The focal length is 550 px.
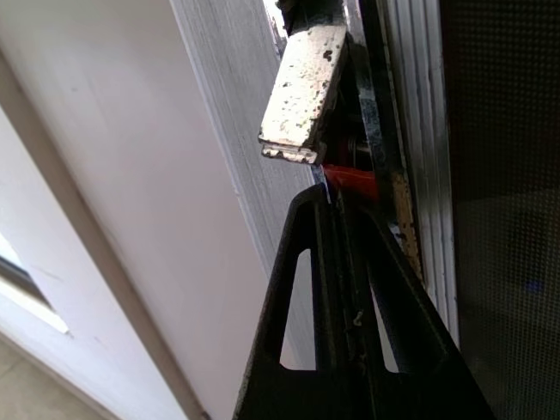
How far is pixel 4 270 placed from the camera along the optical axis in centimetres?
167.0

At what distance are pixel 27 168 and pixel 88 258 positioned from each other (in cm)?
17.5

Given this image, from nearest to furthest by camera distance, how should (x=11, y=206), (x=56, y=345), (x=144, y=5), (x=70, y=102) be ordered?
(x=144, y=5) → (x=70, y=102) → (x=11, y=206) → (x=56, y=345)

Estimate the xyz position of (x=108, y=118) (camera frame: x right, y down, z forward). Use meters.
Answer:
(-0.190, -0.101, 0.630)

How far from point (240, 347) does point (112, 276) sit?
0.27 metres

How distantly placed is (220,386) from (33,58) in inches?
24.01

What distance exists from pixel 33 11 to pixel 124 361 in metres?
0.80

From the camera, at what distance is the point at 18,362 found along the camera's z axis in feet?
6.88

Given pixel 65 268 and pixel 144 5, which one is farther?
pixel 65 268

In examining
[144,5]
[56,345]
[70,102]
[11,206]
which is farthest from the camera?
[56,345]

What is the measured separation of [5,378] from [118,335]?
1240 millimetres

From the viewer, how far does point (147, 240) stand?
774 millimetres

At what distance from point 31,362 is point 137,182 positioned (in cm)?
166.5

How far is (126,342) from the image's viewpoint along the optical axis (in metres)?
1.08

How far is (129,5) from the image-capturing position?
0.48 m

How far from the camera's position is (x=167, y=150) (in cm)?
58.8

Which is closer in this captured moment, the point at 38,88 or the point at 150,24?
the point at 150,24

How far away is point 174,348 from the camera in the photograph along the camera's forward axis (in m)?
1.02

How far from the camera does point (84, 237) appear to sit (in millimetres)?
876

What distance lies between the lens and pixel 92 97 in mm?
625

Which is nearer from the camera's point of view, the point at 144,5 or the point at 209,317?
the point at 144,5

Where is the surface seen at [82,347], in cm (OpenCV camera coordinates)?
(-48.7, 34.2, 138.8)

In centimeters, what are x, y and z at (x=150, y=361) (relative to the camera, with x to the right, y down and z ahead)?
(-24.4, 28.8, 105.9)
